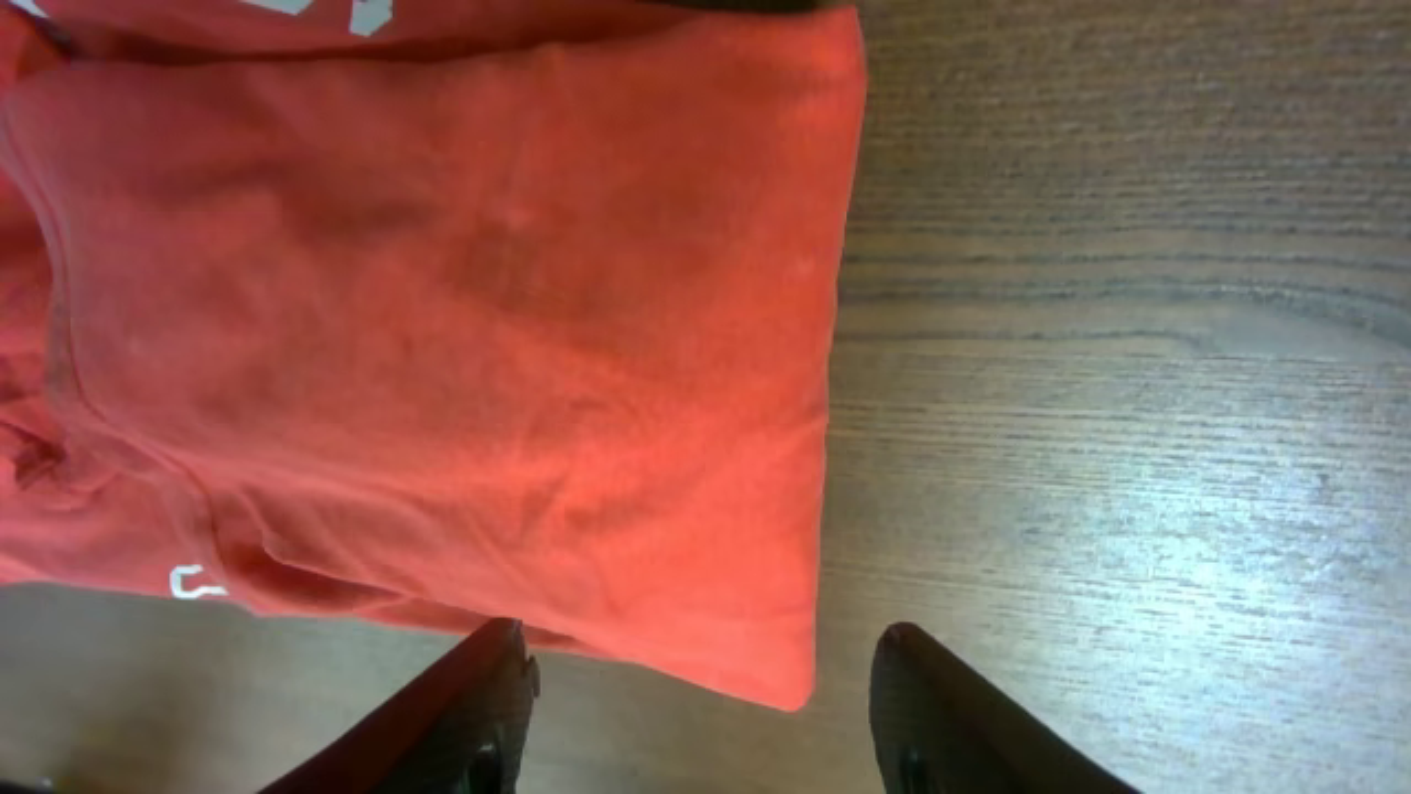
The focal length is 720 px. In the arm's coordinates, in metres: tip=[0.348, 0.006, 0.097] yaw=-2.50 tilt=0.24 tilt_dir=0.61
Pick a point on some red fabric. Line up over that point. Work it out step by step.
Red fabric: pixel (437, 334)
Going straight down, the gripper lands at: (781, 413)
Offset right in the image ≈ -0.085 m
Offset up in the image ≈ 0.012 m
Image right, in the arm's axes = (cos(yaw), sin(yaw)) = (cos(-2.50), sin(-2.50)) = (-0.801, -0.598)
Image up, in the arm's axes = (-sin(yaw), cos(yaw)) = (0.598, -0.801)
Move = offset right * image right + offset up * image up = -0.085 * (-0.801, -0.598) + 0.012 * (0.598, -0.801) = (0.075, 0.041) m
New position = tip + move = (0.348, 0.006) + (0.075, 0.041) = (0.423, 0.047) m
Distance to move = sqrt(0.075^2 + 0.041^2) = 0.085 m
Lined up already (within 0.02 m)? 0.085 >= 0.02, so no
